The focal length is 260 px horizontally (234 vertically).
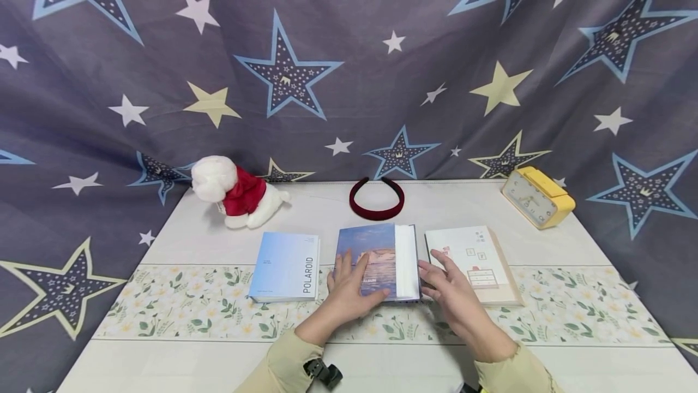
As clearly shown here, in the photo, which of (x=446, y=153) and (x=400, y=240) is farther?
(x=446, y=153)

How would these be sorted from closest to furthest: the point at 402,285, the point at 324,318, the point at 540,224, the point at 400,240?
the point at 324,318
the point at 402,285
the point at 400,240
the point at 540,224

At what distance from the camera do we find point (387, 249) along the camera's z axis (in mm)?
525

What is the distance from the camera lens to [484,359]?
0.35 metres

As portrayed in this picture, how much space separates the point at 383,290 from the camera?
459 millimetres

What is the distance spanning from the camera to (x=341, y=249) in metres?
0.56

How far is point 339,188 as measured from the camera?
28.64 inches

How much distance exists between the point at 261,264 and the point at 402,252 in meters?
0.28

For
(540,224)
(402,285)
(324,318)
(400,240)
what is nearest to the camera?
(324,318)

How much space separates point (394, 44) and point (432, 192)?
1.312 ft

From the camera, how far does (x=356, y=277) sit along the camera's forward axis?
45.5cm

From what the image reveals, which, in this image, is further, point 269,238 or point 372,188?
point 372,188

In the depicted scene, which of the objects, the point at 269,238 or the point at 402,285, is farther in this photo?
the point at 269,238

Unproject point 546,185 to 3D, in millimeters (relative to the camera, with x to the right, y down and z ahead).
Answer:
(411, -27, 567)

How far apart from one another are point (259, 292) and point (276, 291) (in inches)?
1.20

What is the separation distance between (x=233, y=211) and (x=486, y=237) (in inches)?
21.82

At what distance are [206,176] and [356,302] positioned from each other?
397mm

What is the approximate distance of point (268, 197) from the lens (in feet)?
2.05

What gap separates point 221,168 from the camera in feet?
1.78

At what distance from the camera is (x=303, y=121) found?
21.53 inches

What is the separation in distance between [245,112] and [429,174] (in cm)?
48.4

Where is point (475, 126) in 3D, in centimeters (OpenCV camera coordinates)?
(27.1, -17.4, 59.4)

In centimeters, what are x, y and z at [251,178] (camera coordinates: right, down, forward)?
(-23.5, -4.6, 59.6)
